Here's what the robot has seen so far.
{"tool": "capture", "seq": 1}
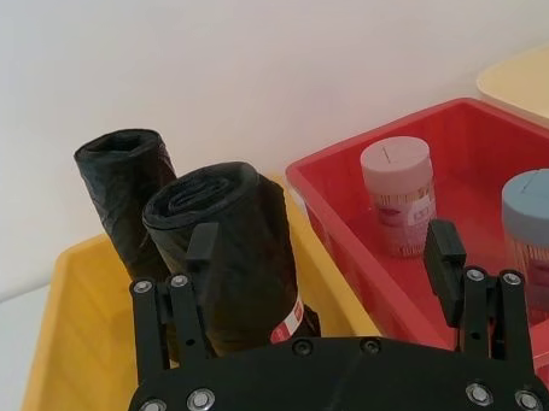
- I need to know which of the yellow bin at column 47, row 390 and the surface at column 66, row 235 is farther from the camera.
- Looks like the surface at column 66, row 235.
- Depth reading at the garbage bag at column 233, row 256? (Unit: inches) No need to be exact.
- Close to 7 inches.
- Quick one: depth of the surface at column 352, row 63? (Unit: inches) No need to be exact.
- I'd say 19 inches.
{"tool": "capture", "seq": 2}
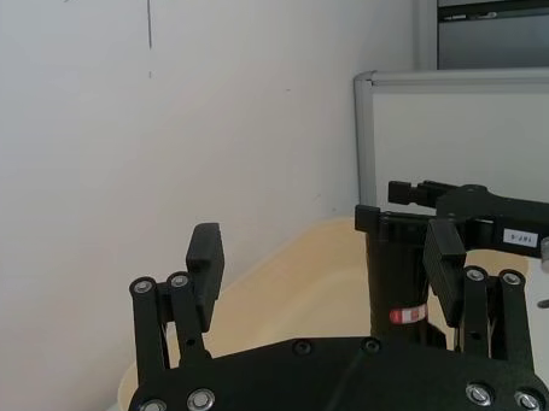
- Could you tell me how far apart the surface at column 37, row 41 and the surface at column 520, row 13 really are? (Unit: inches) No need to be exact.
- 30 inches
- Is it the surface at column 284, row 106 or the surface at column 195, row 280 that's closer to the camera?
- The surface at column 195, row 280 is closer.
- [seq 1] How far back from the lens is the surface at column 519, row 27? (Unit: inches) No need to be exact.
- Its depth is about 19 inches.
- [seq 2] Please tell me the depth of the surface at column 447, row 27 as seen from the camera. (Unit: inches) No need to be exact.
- The surface at column 447, row 27 sits about 33 inches away.
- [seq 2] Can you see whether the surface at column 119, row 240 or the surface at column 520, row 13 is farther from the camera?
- It's the surface at column 520, row 13.
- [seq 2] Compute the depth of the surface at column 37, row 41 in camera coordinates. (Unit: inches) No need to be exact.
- Around 13 inches.
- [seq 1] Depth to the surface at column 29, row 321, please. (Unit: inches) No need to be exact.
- I'd estimate 17 inches.
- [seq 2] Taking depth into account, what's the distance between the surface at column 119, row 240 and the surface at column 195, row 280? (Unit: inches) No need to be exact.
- They're about 11 inches apart.
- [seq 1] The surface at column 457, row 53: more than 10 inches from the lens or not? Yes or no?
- Yes
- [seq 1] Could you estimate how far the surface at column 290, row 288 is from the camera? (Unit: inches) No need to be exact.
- 8 inches from the camera.
